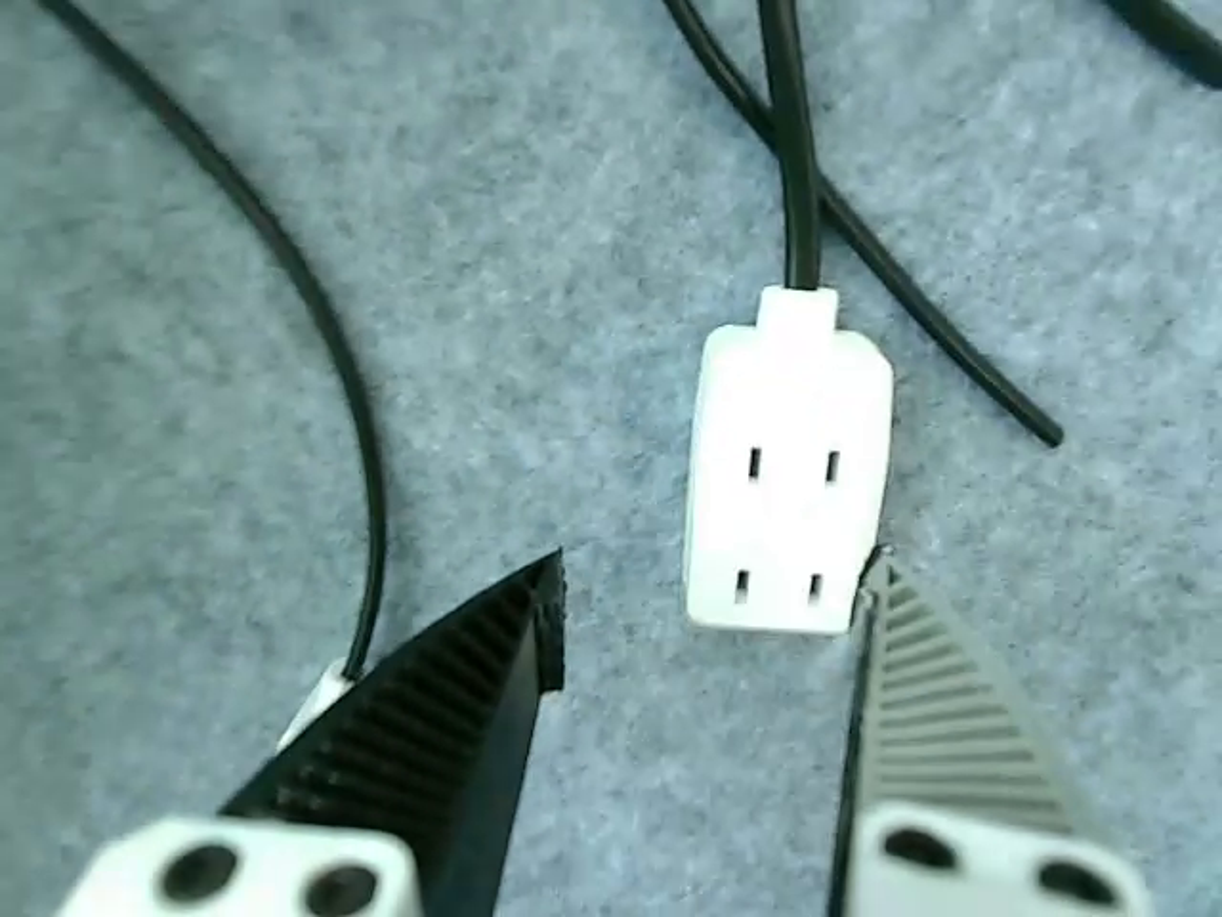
I'm curious how wide the plug located at (791,428) is. [cm] Format: JSON -> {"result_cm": 2.8}
Give the true size of the plug located at (791,428) along its longest axis. [cm] Format: JSON -> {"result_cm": 5.2}
Tell me the distance from the viewpoint to the plug located at (791,428). [cm] Format: JSON -> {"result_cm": 12.5}
